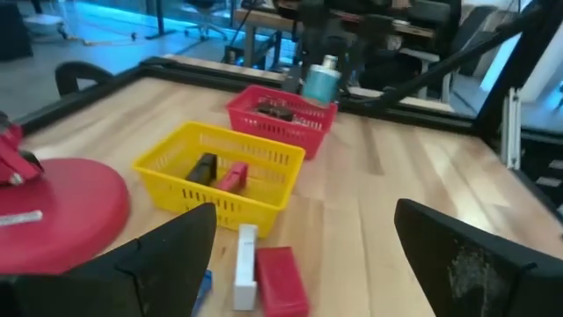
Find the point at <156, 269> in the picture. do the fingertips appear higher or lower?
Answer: higher
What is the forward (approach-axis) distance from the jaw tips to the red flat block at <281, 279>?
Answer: approx. 3.6 in
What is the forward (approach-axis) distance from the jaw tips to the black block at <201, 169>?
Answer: approx. 7.7 in
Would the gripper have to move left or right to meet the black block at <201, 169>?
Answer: left
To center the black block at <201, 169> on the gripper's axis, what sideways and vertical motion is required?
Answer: left: 4.0 in; down: 2.4 in
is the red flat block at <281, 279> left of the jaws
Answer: yep
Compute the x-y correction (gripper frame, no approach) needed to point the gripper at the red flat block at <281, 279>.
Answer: left: 0.5 in; down: 4.6 in
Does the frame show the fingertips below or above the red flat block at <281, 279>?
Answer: above
